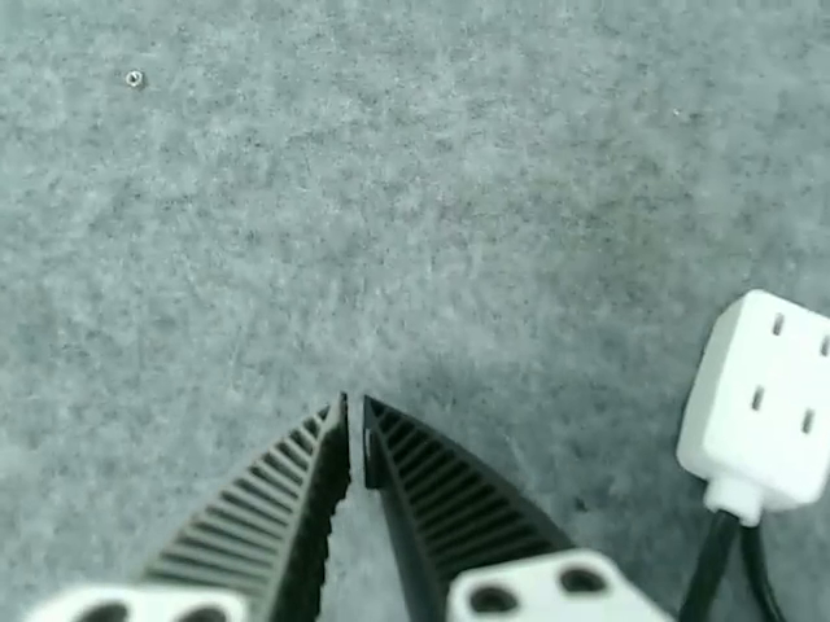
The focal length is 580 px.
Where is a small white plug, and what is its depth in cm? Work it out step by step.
Pixel: (756, 420)
Edges: (753, 290), (753, 525)
Apparent size = 525 - 290 = 235 px
Real size ≈ 5.8 cm
Depth = focal length · real size / apparent size = 580 · 5.8 / 235 = 14.3 cm
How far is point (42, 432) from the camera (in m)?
0.158
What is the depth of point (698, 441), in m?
0.143
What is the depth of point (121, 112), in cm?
18.7
